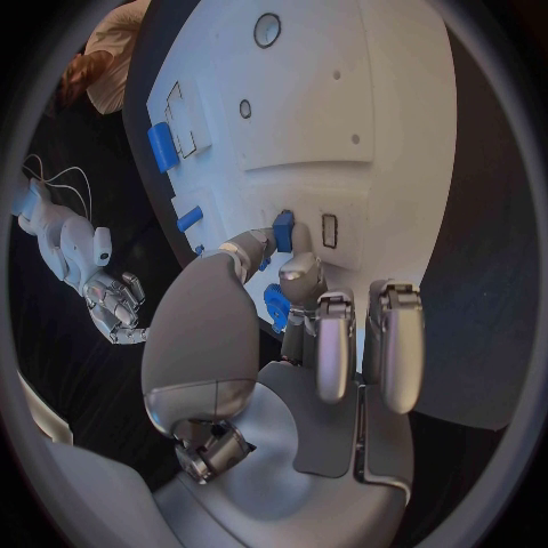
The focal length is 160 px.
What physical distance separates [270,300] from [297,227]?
0.112 meters

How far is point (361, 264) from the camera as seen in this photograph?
0.380 ft

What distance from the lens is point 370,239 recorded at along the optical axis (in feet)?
0.332

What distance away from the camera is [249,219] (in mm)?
160

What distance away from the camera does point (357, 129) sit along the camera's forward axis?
6.6 centimetres

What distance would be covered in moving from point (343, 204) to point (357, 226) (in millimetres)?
16

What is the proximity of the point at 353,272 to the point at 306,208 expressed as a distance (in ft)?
0.195

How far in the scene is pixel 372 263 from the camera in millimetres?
109

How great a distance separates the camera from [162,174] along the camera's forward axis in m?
0.228

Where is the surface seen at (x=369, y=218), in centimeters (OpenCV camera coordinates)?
(6.4, -3.1, 9.4)

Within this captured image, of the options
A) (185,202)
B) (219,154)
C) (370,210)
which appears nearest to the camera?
(370,210)

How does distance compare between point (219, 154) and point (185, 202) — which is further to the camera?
point (185, 202)

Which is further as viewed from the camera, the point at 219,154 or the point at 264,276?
the point at 264,276

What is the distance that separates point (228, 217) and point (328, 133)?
0.139 m

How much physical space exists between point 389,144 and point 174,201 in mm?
303

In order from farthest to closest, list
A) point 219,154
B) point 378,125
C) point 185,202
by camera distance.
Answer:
point 185,202 > point 219,154 > point 378,125

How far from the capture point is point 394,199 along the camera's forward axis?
77mm

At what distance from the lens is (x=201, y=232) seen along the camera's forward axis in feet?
0.746

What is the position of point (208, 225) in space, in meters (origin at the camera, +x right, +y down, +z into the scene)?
(-0.098, -0.057, 0.206)

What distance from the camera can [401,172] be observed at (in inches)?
2.64

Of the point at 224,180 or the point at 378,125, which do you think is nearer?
the point at 378,125

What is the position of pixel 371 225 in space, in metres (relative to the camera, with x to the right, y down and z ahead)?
(0.066, -0.028, 0.095)

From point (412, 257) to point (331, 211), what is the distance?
6.7cm
